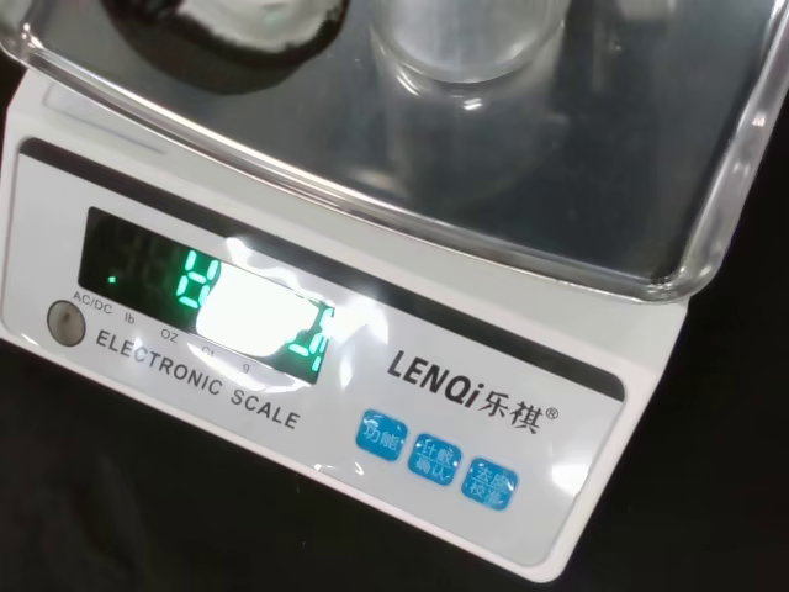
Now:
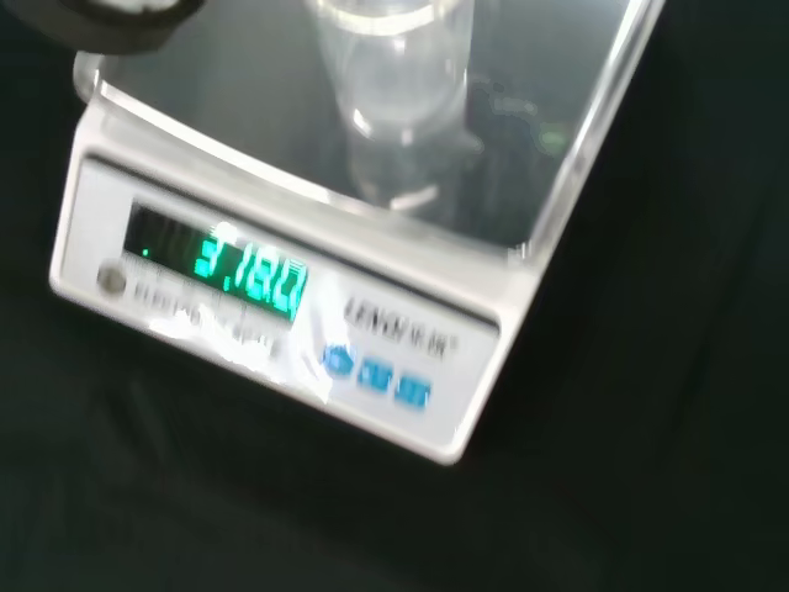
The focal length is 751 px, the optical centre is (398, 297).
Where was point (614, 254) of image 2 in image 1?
[768, 277]
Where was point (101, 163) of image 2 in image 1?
[45, 156]
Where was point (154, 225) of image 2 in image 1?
[121, 242]
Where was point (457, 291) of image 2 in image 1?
[561, 340]
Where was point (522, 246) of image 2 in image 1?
[664, 272]
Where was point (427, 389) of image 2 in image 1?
[511, 482]
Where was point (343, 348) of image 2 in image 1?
[387, 420]
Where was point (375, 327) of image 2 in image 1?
[435, 391]
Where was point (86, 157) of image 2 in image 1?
[25, 149]
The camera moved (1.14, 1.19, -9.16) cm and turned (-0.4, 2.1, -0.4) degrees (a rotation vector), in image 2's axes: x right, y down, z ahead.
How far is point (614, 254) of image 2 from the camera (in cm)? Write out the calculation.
Same point in image 1: (768, 277)
Lens distortion: small
Without the rotation = (768, 277) rotated by (0.4, -2.1, 0.4) degrees = (735, 275)
Parallax in x = 735 - 614 = 121 px
Pixels from centre = 735 - 398 = 337 px
Depth = (focal length * move right - pixels from centre * move ahead) / parallax = (751 * 1.14 - 337 * (-9.16)) / 121 = (856.14 - (-3086.92)) / 121 = 3943.06 / 121 = 32.6 cm
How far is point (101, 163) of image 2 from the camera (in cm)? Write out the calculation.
Same point in image 1: (45, 156)
Lens distortion: small
Without the rotation = (45, 156) rotated by (0.4, -2.1, 0.4) degrees = (11, 145)
Parallax in x = 11 - 101 = -90 px
Pixels from centre = 11 - 398 = -387 px
Depth = (focal length * move right - pixels from centre * move ahead) / parallax = (751 * 1.14 - (-387) * (-9.16)) / (-90) = (856.14 - 3544.92) / (-90) = -2688.78 / (-90) = 29.9 cm
